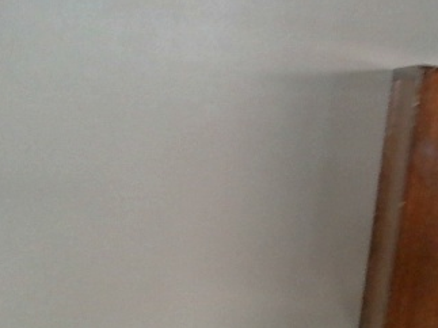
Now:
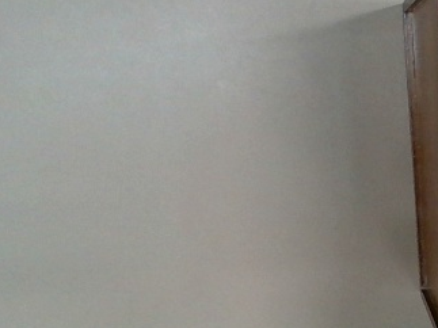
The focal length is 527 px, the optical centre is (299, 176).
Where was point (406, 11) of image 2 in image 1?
[394, 79]
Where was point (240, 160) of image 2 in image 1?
[212, 182]
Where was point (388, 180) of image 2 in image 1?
[347, 229]
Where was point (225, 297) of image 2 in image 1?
[173, 306]
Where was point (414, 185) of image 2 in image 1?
[370, 238]
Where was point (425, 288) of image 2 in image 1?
out of view
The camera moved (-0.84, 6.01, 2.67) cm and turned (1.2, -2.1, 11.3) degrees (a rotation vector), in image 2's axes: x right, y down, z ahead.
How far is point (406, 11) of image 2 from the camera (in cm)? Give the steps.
Same point in image 1: (394, 79)
Lens distortion: small
Without the rotation = (394, 79) rotated by (-1.2, 2.1, -11.3) degrees = (394, 71)
Parallax in y = 71 - 11 = 60 px
Pixels from centre = 71 - 176 = -105 px
Depth = (focal length · move down - pixels from centre · move ahead) / parallax = (527 · 6.01 - (-105) · 2.67) / 60 = (3167.27 - (-280.35)) / 60 = 3447.62 / 60 = 57.5 cm
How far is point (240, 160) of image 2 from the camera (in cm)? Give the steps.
Same point in image 1: (212, 182)
Lens distortion: small
Without the rotation = (212, 182) rotated by (-1.2, 2.1, -11.3) degrees = (235, 208)
Parallax in y = 208 - 160 = 48 px
Pixels from centre = 208 - 176 = 32 px
Depth = (focal length · move down - pixels from centre · move ahead) / parallax = (527 · 6.01 - 32 · 2.67) / 48 = (3167.27 - 85.44) / 48 = 3081.83 / 48 = 64.2 cm
